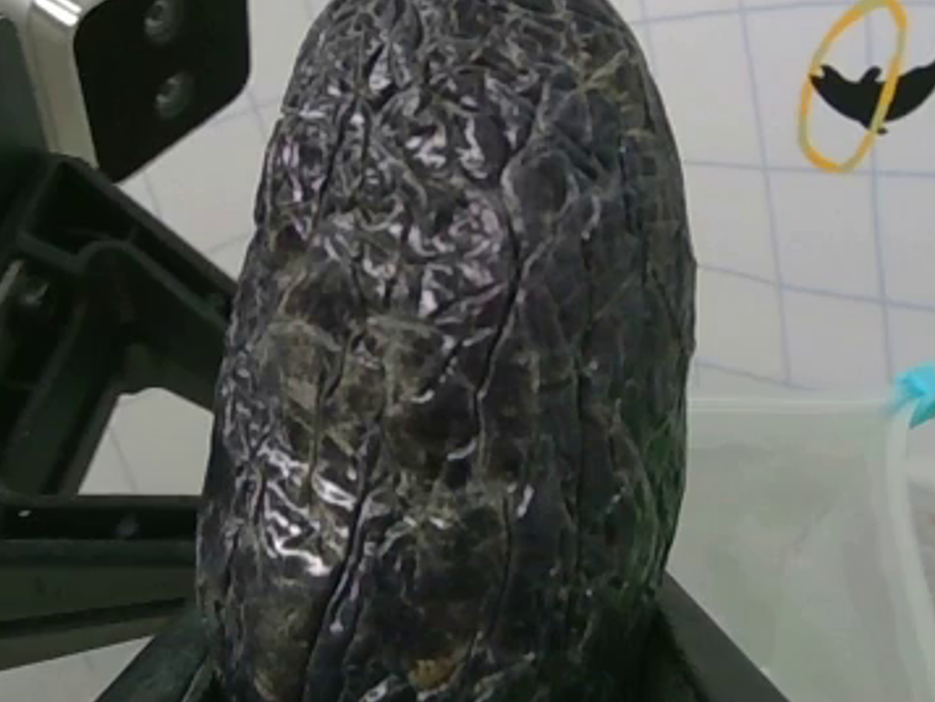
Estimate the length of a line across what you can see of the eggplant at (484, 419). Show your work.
Actual span ≈ 3.7 cm
Edges: (219, 400), (684, 434)
Span in pixels = √((684 - 219)² + (434 - 400)²) = 466 px
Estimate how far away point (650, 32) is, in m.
0.659
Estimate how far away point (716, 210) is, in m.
0.674
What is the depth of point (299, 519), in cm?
7.0
